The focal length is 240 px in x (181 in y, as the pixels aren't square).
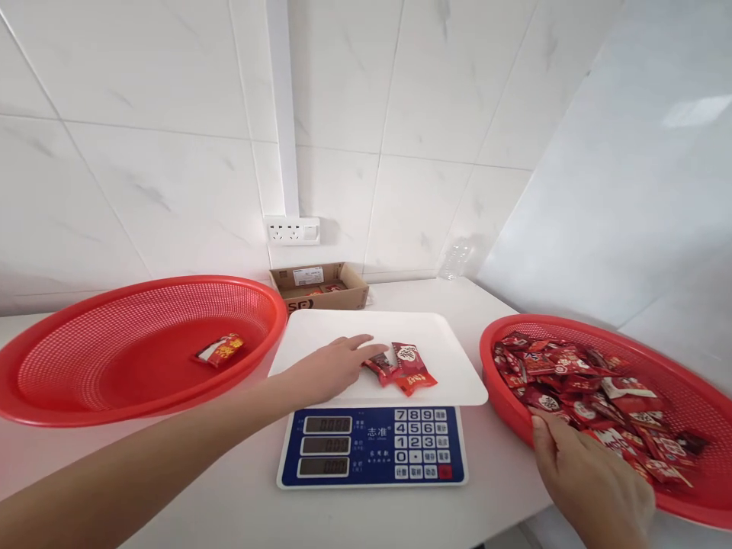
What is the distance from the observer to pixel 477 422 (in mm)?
376

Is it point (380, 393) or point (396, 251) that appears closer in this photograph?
point (380, 393)

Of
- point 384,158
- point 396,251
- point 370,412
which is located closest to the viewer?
point 370,412

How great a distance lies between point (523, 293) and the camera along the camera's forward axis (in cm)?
71.3

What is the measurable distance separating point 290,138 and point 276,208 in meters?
0.169

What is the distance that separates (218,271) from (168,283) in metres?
0.122

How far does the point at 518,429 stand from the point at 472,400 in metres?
0.078

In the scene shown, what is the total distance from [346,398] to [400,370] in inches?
3.49

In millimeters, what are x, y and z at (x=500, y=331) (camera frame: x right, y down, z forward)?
(263, 149, 468)

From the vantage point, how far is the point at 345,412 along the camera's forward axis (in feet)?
1.027

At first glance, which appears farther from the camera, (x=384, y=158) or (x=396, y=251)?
(x=396, y=251)

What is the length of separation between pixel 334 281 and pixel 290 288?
0.123m

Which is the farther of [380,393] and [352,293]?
[352,293]

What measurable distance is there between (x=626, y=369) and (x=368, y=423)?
0.494 m

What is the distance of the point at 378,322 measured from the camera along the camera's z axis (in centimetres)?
45.8

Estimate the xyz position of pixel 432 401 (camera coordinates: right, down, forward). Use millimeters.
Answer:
(91, 229, 325)

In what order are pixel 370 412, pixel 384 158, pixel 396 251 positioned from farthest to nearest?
1. pixel 396 251
2. pixel 384 158
3. pixel 370 412

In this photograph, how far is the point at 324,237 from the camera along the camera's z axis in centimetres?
61.6

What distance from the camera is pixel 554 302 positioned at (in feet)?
2.064

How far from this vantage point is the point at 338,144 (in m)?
0.478

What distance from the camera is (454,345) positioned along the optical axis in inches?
16.29

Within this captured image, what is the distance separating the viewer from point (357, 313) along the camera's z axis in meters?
0.481

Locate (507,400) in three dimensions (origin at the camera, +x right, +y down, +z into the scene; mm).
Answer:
(189, 225, 319)
